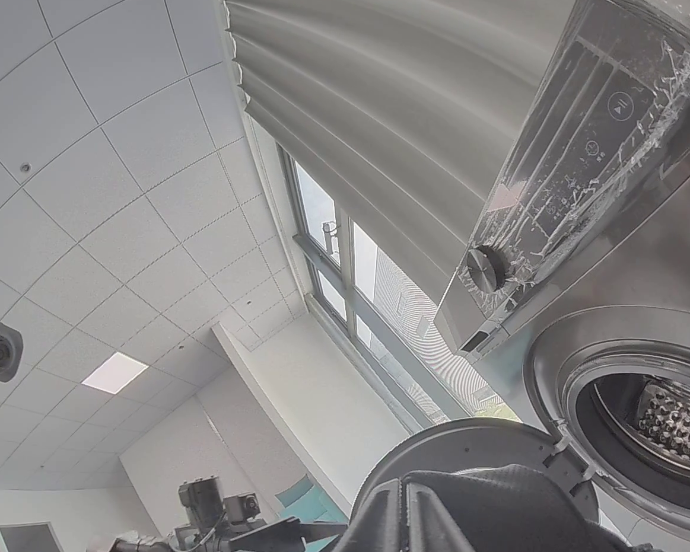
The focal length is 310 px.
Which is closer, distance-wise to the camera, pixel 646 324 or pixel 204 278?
pixel 646 324

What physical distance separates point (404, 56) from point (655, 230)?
89.2 centimetres

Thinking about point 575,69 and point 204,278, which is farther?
point 204,278

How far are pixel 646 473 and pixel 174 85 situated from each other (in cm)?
257.4

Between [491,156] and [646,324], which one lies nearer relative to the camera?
[646,324]

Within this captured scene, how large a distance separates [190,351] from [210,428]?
1.243m

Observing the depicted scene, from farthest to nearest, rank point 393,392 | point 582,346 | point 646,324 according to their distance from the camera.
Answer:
point 393,392, point 582,346, point 646,324

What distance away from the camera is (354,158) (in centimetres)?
132.2

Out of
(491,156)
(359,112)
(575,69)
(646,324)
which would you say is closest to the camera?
(575,69)

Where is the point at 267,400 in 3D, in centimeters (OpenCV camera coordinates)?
(-86.1, 130.4, 314.0)

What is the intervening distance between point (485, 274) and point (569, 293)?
10.4 cm

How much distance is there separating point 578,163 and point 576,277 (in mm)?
112

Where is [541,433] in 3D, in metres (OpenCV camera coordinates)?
(0.326, 0.261, 0.405)

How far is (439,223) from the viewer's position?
106.3 centimetres

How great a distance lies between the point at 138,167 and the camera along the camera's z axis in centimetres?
191.3

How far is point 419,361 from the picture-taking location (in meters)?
2.765

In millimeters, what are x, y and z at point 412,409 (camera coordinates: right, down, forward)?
(791, 1621, 3439)

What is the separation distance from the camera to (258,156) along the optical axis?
2.491 metres

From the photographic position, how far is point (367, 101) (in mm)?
1023

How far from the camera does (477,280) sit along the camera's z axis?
365 millimetres

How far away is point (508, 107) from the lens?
630 millimetres

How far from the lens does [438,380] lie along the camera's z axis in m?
2.666

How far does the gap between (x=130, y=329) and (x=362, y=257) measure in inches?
92.83
